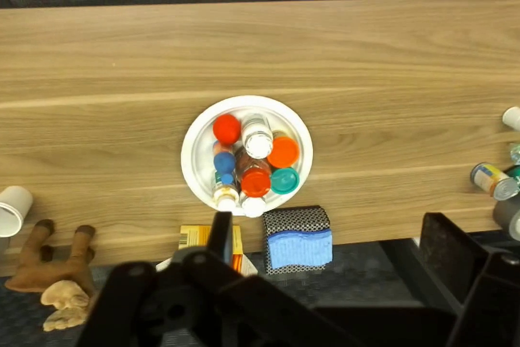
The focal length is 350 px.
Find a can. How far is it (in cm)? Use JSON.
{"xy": [487, 176], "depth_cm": 64.1}
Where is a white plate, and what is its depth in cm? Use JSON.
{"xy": [243, 105], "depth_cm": 54.2}
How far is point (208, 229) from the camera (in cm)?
65.4
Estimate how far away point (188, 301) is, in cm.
11.3
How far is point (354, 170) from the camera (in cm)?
64.7
